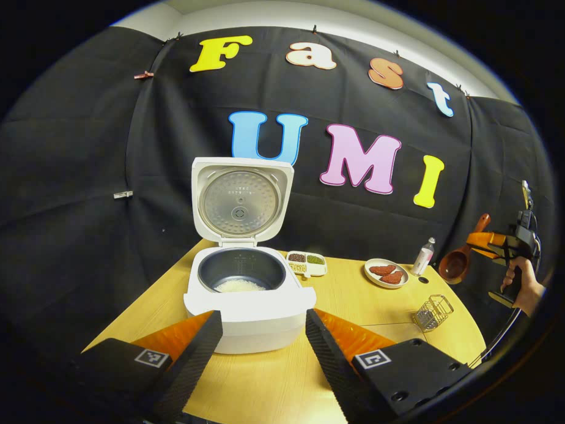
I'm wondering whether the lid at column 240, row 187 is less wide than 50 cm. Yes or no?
yes

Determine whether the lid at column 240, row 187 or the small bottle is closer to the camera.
the lid

